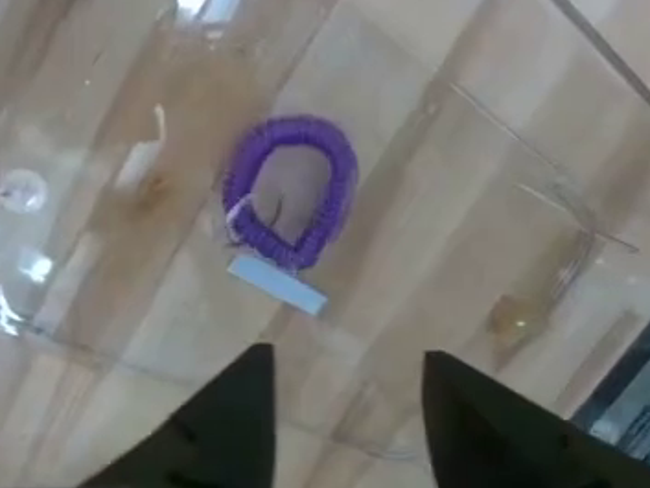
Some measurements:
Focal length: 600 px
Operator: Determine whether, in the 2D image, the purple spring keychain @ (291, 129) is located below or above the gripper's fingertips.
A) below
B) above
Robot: B)
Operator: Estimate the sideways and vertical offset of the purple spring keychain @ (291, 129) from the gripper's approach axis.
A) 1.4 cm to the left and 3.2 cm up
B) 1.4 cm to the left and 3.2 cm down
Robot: A)
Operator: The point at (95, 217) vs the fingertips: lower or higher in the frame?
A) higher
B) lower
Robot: A)
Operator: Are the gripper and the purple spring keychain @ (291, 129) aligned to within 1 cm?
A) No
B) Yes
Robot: A)
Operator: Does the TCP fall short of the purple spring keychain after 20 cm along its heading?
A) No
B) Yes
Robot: A)
